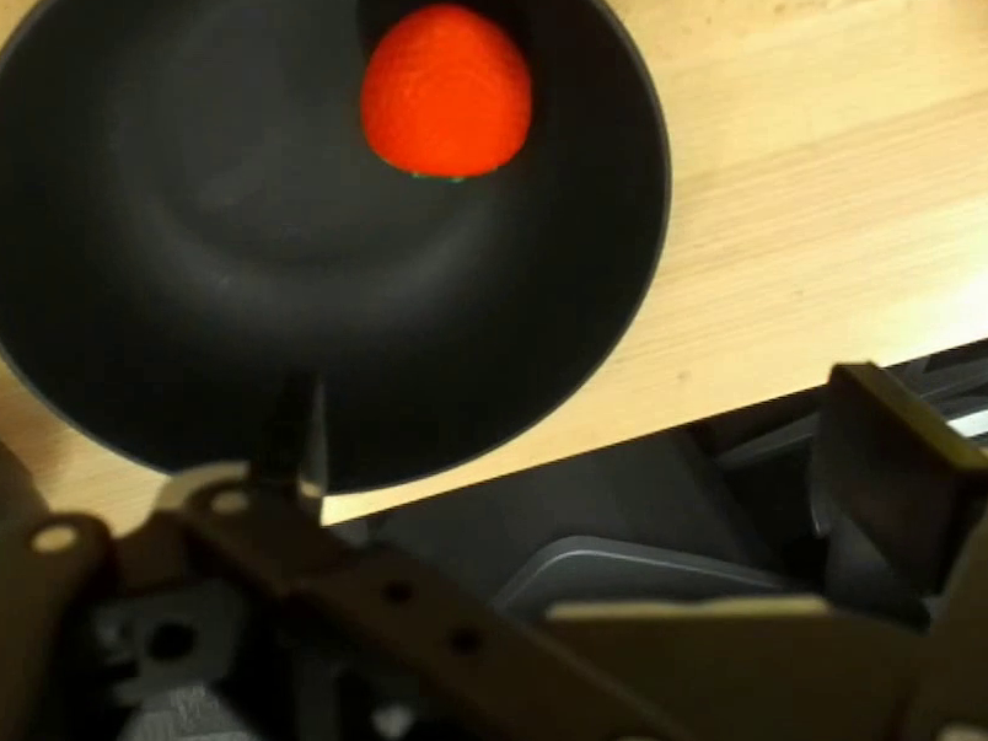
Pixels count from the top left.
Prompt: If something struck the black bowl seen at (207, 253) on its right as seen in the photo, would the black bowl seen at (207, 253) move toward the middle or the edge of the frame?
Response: the edge

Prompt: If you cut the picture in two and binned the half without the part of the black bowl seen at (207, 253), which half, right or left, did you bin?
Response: right

